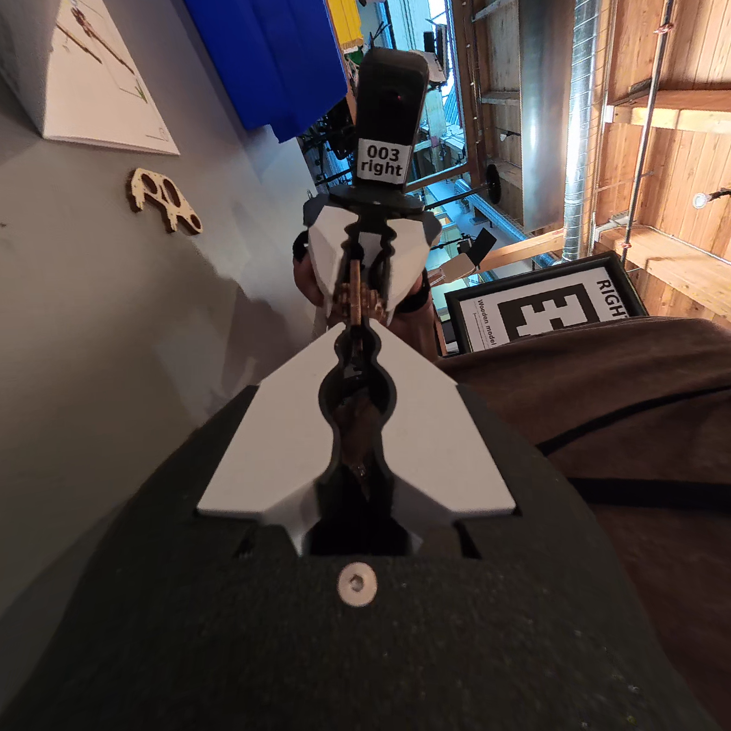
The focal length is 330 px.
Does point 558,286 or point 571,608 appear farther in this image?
point 558,286

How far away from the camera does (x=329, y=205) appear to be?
22.1 cm

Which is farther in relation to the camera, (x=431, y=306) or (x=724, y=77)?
(x=724, y=77)

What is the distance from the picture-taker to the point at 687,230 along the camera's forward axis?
3.163m

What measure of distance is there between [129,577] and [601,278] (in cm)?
73.5

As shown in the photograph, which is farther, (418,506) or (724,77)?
(724,77)

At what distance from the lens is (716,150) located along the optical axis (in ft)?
8.771

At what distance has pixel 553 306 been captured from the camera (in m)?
0.598

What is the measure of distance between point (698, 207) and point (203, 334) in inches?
157.84

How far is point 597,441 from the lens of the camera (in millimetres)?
275

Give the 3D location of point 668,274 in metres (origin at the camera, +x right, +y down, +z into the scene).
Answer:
(2.808, -0.849, 3.044)

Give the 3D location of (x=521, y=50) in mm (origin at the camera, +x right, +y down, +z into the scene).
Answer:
(1531, -3111, 3152)

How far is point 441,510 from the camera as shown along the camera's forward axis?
65mm

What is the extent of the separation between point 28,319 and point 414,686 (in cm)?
12.7

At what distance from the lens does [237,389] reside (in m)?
0.184

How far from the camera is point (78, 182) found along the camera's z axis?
0.119 m

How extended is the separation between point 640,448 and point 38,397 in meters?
0.356

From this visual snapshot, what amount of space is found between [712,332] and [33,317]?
0.469m

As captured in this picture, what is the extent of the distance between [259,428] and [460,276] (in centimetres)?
252.1

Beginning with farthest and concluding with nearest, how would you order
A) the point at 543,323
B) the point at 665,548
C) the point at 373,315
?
the point at 543,323
the point at 665,548
the point at 373,315

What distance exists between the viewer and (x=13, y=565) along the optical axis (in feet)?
0.256

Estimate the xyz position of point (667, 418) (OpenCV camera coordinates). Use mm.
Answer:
(244, 42, 268)

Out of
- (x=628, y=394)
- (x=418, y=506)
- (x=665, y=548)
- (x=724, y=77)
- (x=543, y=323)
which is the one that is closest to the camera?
(x=418, y=506)
